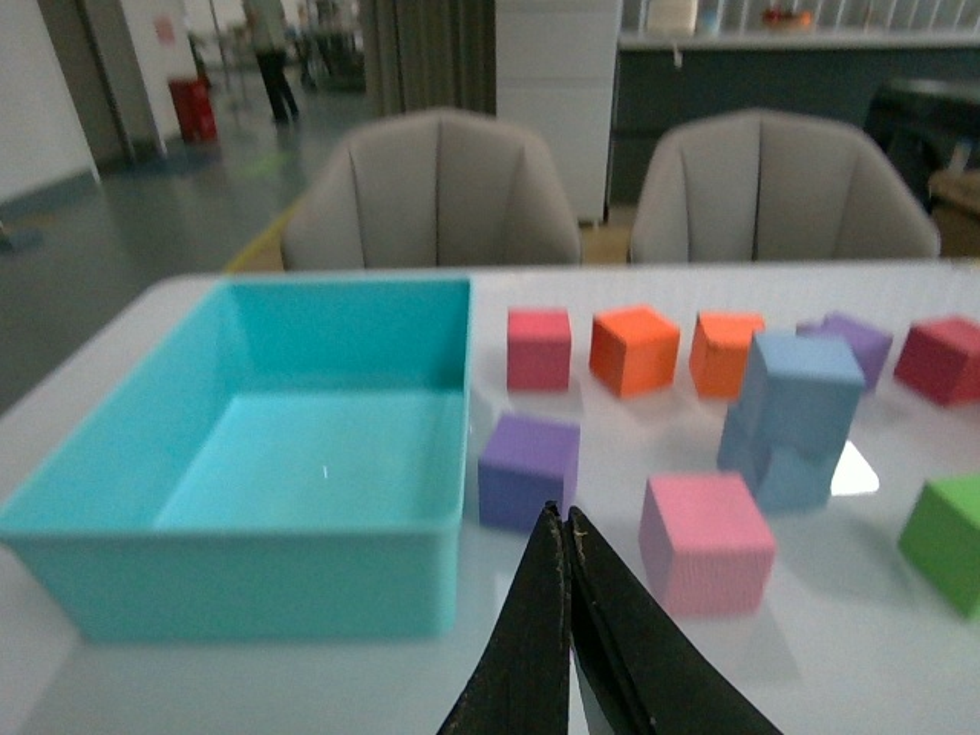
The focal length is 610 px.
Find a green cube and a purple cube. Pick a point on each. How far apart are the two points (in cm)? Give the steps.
Green cube: at (940, 536), depth ~ 37.2 cm
Purple cube: at (529, 460), depth ~ 40.1 cm
Gap across the image ~ 25.6 cm
Depth gap = 40.1 - 37.2 = 2.9 cm
Distance = sqrt(gap across the image**2 + depth gap**2) = sqrt(25.6**2 + 2.9**2) = 25.8 cm
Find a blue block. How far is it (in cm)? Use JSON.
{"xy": [804, 382], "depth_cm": 38.5}
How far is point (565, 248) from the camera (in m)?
0.918
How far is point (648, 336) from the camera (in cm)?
54.9
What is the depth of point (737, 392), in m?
0.561
